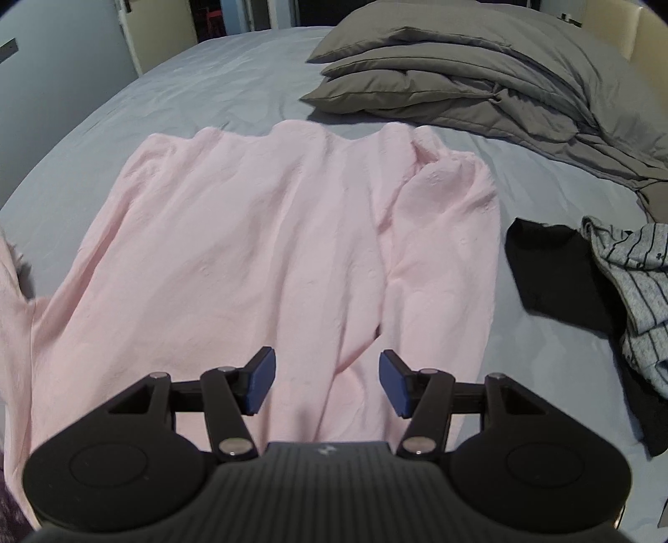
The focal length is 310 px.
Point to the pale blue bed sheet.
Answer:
[217,84]

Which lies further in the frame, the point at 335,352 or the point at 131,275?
the point at 131,275

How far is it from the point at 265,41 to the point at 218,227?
3.539ft

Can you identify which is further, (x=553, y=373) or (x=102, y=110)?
(x=102, y=110)

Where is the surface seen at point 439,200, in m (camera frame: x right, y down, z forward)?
(0.123, -0.089, 0.324)

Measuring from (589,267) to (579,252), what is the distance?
0.074ft

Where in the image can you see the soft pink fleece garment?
(259,233)

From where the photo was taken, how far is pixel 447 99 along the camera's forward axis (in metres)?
0.451

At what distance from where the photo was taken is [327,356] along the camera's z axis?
0.794ft

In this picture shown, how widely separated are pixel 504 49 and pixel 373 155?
1.221 feet

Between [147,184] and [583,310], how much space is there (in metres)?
0.607

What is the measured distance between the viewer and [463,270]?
0.922ft

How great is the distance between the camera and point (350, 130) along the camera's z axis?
1.566ft

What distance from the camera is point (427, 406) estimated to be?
0.075 meters

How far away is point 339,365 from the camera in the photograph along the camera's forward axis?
238 mm

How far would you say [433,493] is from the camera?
4.3cm

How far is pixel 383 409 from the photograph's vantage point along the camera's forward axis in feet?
0.659

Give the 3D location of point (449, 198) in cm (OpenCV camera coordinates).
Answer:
(13.5, -9.2, 32.4)

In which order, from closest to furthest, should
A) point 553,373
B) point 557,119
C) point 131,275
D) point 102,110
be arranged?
1. point 553,373
2. point 131,275
3. point 557,119
4. point 102,110
